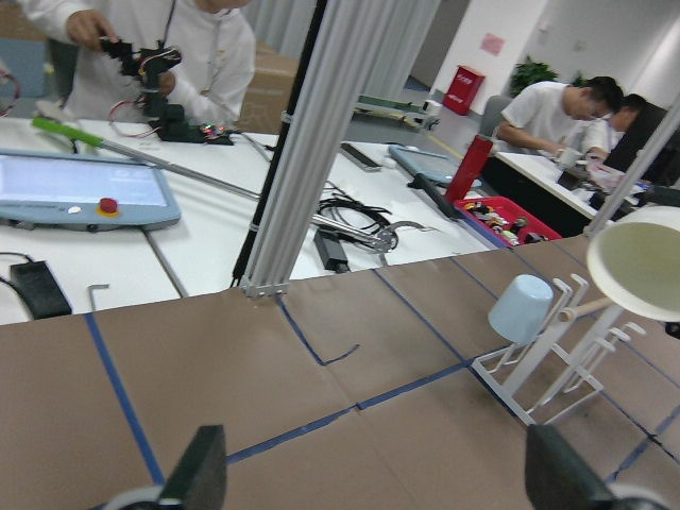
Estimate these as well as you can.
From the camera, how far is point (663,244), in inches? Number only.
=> 20.3
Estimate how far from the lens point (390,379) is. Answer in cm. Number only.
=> 67.5
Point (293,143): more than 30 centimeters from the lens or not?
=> Yes
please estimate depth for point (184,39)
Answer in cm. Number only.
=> 135.9
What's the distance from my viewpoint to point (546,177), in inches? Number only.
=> 83.9
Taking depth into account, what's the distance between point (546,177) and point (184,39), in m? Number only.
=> 1.553
